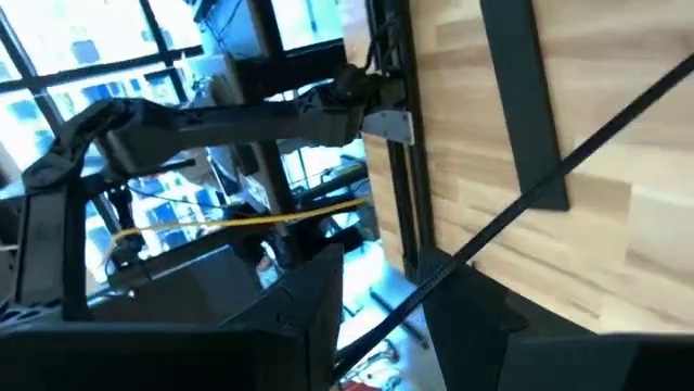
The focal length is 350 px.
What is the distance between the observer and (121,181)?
1.327ft

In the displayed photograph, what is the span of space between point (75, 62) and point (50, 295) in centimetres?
333.8

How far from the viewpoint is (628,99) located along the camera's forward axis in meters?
0.300

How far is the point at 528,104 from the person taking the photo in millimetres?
372

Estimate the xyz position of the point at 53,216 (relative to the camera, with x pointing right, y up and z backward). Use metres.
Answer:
(-0.278, -0.016, -0.325)

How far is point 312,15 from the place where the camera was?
2404 millimetres

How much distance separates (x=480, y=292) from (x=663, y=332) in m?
0.425

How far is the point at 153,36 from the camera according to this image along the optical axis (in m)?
2.901

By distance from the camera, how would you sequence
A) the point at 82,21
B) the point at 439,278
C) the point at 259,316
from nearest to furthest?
the point at 259,316, the point at 439,278, the point at 82,21

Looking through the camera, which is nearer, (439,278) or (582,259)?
(439,278)

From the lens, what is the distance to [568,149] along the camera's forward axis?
1.187 feet

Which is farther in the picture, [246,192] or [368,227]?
[368,227]

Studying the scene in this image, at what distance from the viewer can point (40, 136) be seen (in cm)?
278.4

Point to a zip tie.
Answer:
(599, 141)

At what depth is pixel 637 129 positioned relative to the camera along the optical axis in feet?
0.994

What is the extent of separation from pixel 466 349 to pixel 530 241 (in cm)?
43.0

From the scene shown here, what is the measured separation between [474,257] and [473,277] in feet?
1.683

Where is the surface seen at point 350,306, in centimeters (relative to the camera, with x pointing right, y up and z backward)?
(0.8, -124.2, -406.2)
